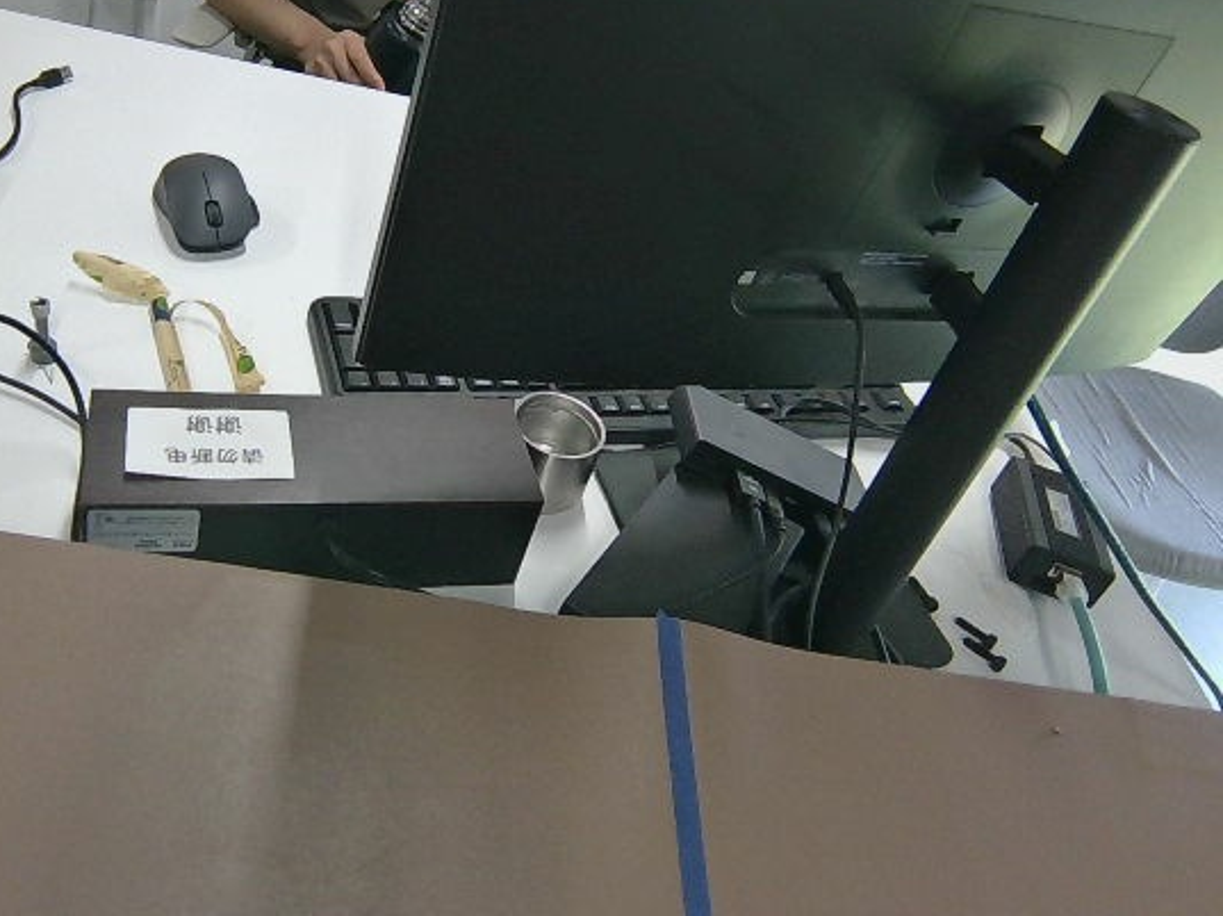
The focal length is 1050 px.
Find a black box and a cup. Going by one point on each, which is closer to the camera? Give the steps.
Black box: at (411, 493), depth ≈ 53.2 cm
Cup: at (563, 431), depth ≈ 64.6 cm
Compare the depths: 53.2 < 64.6
Closer: black box
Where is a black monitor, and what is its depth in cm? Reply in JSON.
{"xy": [734, 60], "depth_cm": 41.3}
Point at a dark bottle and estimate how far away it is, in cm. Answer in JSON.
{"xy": [395, 37], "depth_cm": 121.0}
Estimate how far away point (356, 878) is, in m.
0.343
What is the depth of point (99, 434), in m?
0.514
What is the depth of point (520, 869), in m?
0.357
